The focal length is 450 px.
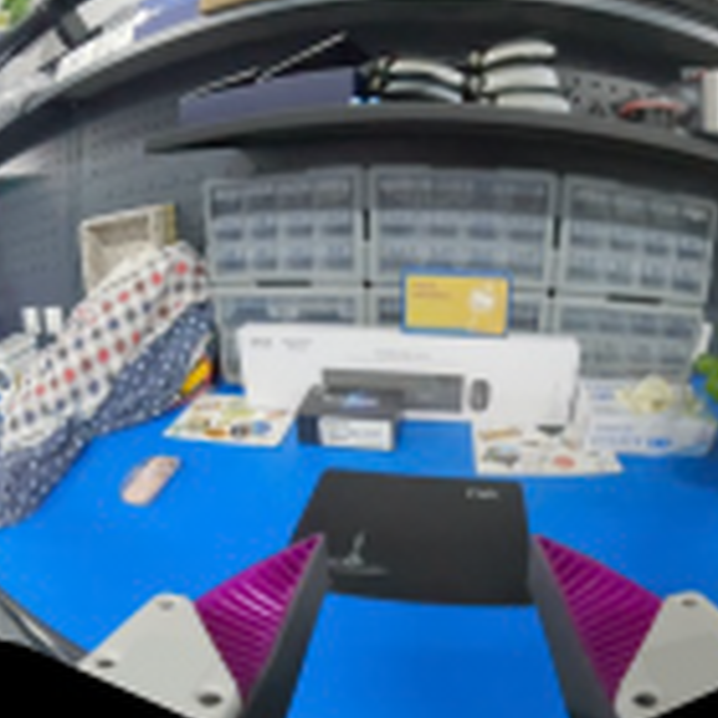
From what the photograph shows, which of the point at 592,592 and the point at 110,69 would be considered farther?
the point at 110,69

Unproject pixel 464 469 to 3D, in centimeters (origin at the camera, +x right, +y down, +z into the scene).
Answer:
(13.9, 14.8, 57.8)

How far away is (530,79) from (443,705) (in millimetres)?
727

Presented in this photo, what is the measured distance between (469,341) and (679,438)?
1.177ft

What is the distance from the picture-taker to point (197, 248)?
3.063 feet

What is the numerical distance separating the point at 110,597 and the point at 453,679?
359 millimetres

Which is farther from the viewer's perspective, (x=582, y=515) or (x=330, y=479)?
(x=330, y=479)

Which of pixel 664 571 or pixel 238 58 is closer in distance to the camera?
pixel 664 571

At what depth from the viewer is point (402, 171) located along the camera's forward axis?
62.8cm

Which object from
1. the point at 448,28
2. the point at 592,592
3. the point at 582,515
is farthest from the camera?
the point at 448,28

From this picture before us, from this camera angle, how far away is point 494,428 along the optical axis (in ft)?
2.193

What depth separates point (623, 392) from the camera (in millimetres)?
586

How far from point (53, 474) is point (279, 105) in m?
0.634

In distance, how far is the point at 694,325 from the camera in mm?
608

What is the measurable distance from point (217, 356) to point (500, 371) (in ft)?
1.738

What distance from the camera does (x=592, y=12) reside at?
1.463 ft

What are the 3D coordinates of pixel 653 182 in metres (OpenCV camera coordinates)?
(0.547, -0.346, 0.669)

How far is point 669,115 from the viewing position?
0.387 m

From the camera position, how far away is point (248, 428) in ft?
2.315

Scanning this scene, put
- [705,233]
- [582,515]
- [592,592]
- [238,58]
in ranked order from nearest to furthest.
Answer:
[592,592]
[582,515]
[705,233]
[238,58]

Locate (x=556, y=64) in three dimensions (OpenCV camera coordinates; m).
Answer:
(0.336, -0.544, 0.626)

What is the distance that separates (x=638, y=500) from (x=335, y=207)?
60.9cm

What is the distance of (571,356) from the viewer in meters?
0.613
